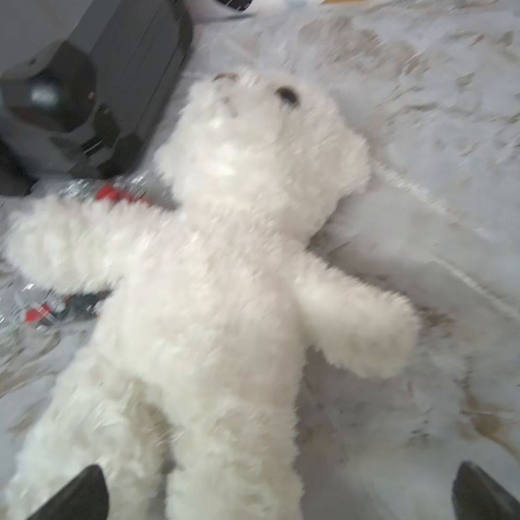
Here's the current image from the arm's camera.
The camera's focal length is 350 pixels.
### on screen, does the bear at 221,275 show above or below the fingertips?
above

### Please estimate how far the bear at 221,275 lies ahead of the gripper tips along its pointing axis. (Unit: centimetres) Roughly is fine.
9

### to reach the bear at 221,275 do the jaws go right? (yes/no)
no

